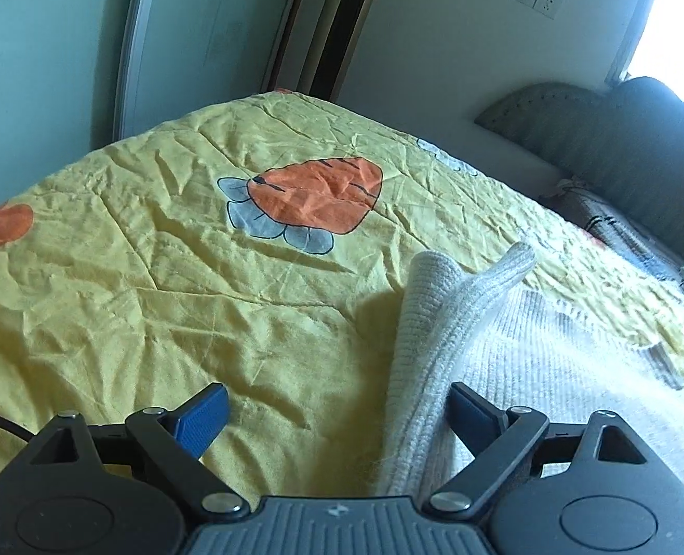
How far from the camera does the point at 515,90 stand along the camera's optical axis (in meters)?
1.156

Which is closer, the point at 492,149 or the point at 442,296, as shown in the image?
the point at 442,296

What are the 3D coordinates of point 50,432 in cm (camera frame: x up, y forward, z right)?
(-3.9, 7.2, -7.4)

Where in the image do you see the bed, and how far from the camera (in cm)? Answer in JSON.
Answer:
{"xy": [185, 288], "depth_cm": 18.4}

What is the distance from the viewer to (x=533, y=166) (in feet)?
4.187

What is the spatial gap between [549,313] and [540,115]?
122.5 centimetres

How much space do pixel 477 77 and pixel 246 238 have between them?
1.263 metres

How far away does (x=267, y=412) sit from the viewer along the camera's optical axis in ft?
0.490

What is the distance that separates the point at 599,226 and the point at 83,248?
117.7 cm

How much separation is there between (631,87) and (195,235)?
5.073 ft

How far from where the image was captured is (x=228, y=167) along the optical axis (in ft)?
0.972

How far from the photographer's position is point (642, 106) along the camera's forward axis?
1017mm

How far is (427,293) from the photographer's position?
19.2cm

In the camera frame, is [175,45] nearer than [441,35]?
Yes

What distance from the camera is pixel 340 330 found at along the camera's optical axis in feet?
0.669

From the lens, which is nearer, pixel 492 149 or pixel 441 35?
pixel 441 35

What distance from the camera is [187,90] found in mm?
847

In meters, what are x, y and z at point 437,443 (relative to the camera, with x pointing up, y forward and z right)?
(-0.056, 0.120, 0.033)
